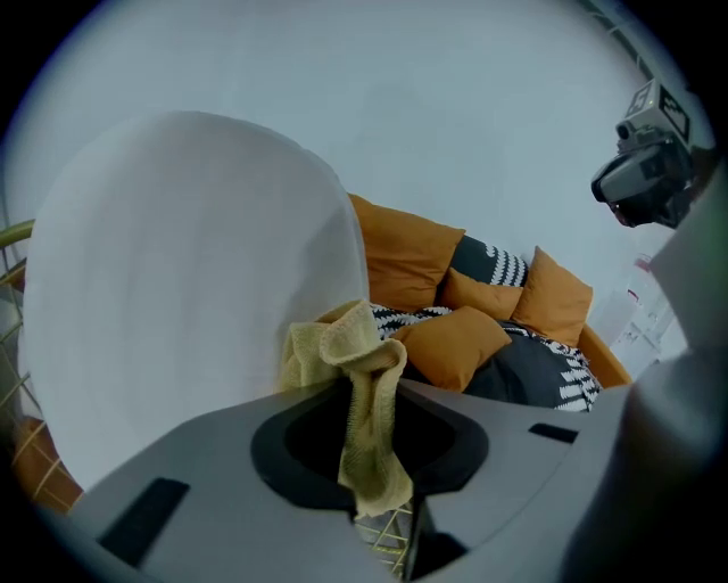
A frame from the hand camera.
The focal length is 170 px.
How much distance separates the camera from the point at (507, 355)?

44.5 cm

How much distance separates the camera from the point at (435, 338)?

32.5 cm

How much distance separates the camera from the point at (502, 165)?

49.4 cm

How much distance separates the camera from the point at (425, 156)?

53.6 cm

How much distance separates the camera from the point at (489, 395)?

33.6 cm

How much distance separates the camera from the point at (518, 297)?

58.1 cm

